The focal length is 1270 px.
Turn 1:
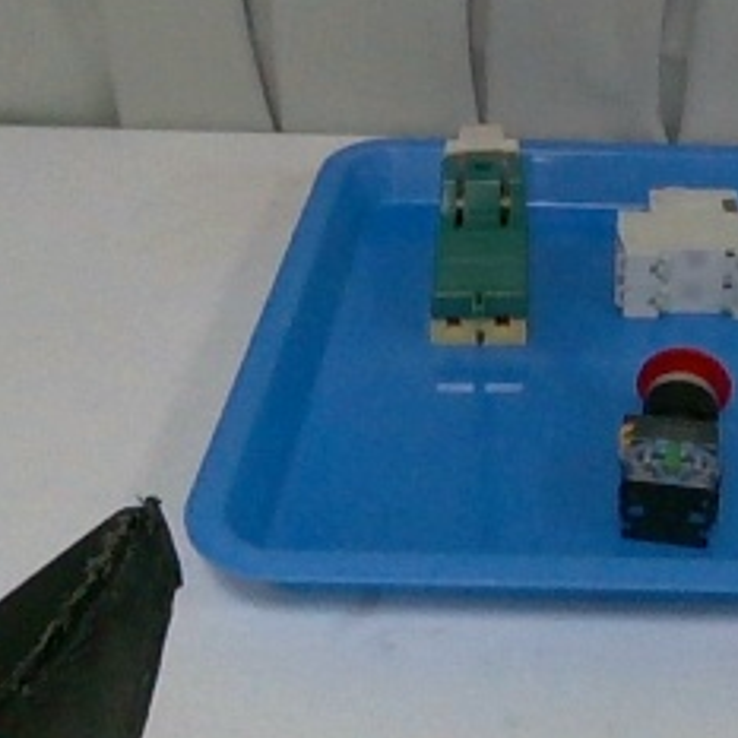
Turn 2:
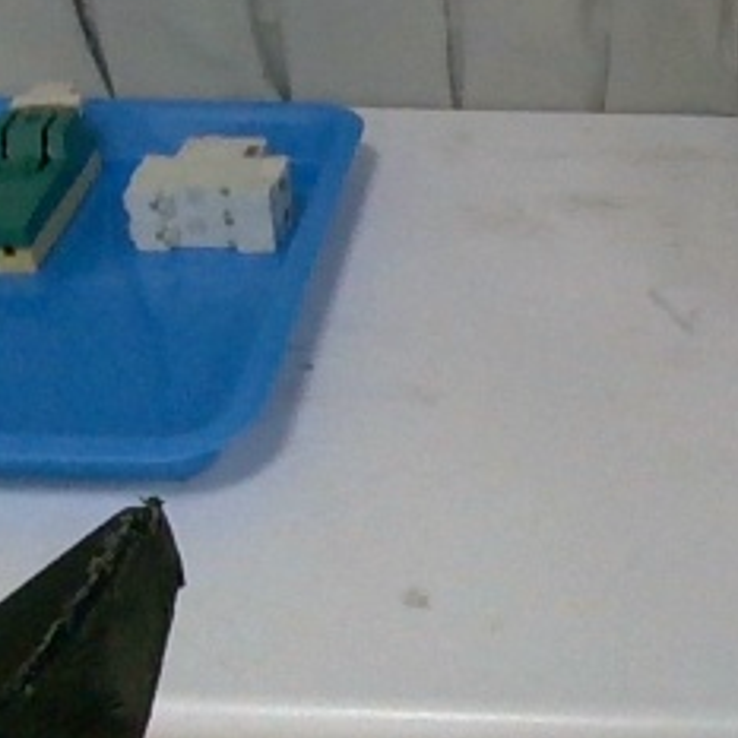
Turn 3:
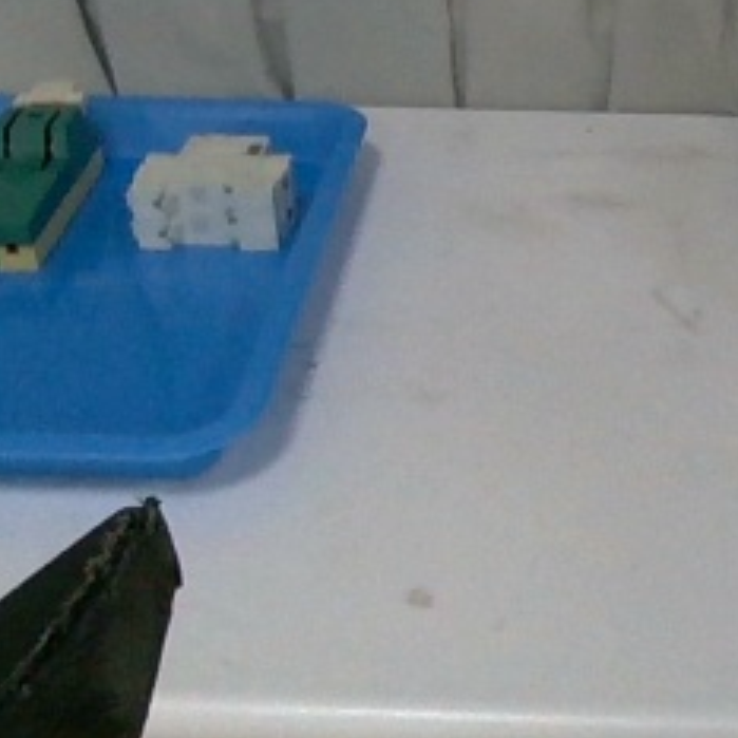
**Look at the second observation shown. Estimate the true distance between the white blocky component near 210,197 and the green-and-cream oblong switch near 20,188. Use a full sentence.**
Between the white blocky component near 210,197 and the green-and-cream oblong switch near 20,188, the distance is 10.3 centimeters.

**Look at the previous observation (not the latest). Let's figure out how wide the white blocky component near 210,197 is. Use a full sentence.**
Measured across, the white blocky component near 210,197 comes to 8.3 centimeters.

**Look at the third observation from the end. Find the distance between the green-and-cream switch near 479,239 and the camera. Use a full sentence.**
Along the camera's viewing axis, the green-and-cream switch near 479,239 is 59.3 centimeters out.

